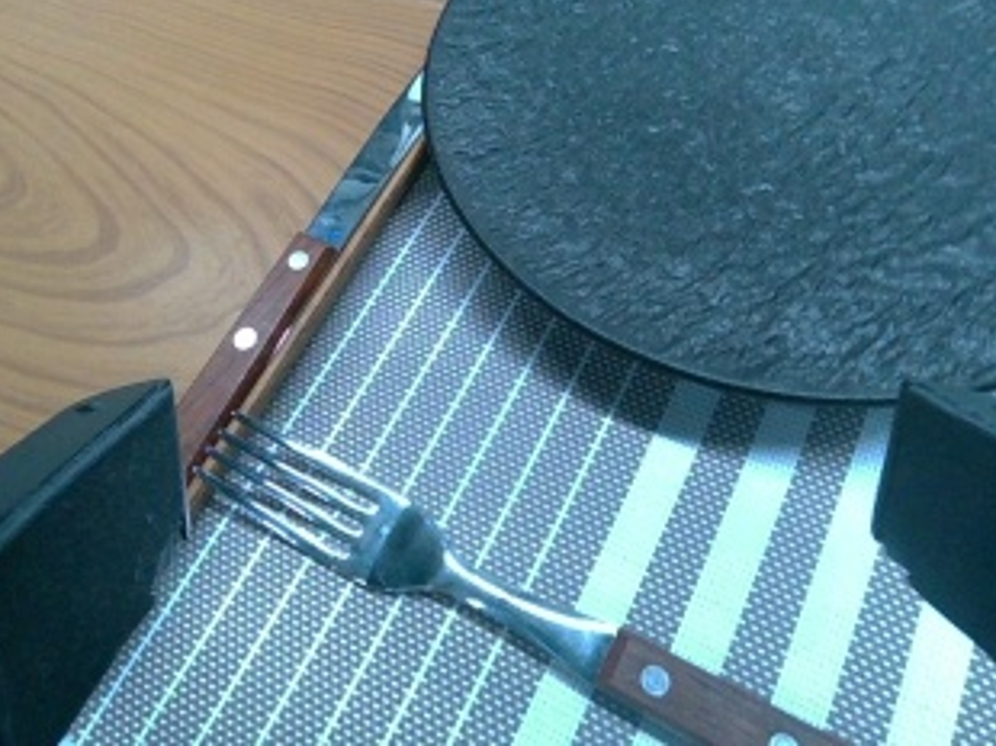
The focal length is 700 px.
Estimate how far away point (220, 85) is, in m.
0.247
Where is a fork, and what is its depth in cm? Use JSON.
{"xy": [425, 554], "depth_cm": 17.0}
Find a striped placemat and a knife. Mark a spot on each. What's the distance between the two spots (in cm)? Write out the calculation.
Striped placemat: pixel (750, 538), depth ≈ 16.6 cm
Knife: pixel (271, 316), depth ≈ 19.1 cm
Gap in the image plane ≈ 13.3 cm
Depth gap = 19.1 − 16.6 = 2.5 cm
Distance = √(gap in the image plane² + depth gap²) = √(13.3² + 2.5²) = 13.5 cm
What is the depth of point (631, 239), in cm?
18.6
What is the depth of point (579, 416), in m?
0.183
